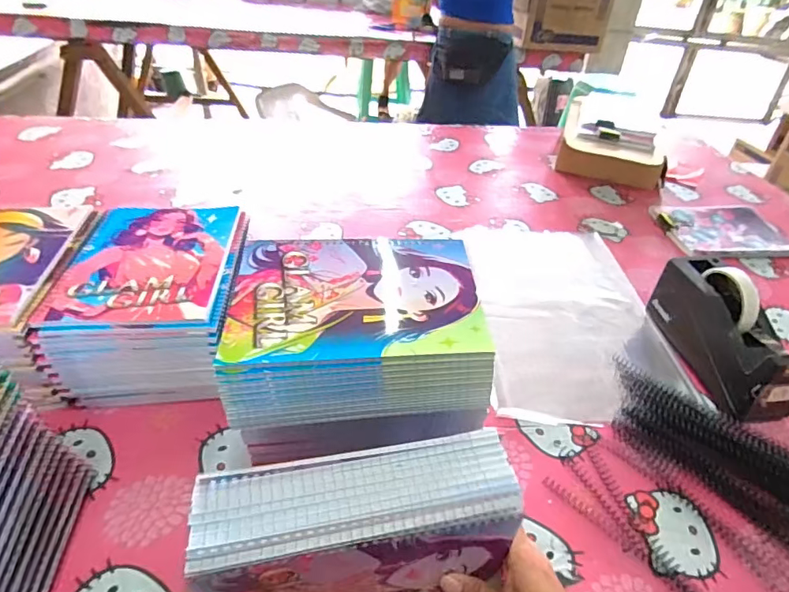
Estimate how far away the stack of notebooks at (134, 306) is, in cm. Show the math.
Edge pixels: (29, 315), (223, 315)
True size ≈ 21.3 cm
Size in the image = 223 − 29 = 194 px
Focal length ≈ 490 px
Distance = focal length × true size / size in the image = 490 × 21.3 / 194 = 53.8 cm
